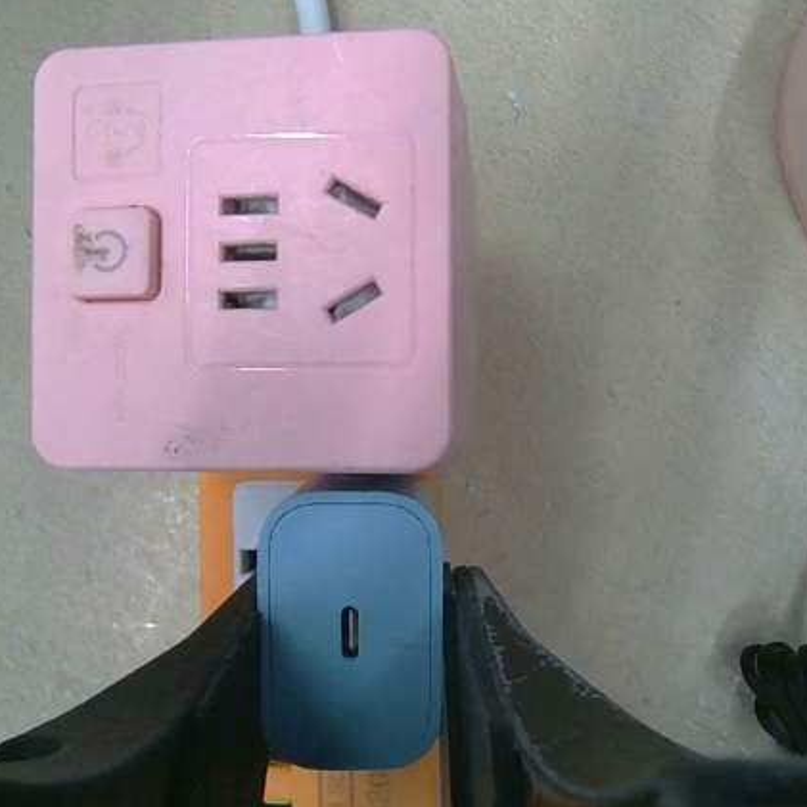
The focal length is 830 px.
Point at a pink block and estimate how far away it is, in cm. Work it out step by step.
Location: (253, 267)
Endpoints: (253, 41), (253, 468)
Apparent size = 468 - 41 = 427 px
Real size ≈ 5.7 cm
Depth = focal length * real size / apparent size = 830 * 5.7 / 427 = 11.1 cm
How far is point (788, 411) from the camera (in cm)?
19.0
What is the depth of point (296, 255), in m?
0.11
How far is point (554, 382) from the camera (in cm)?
19.6
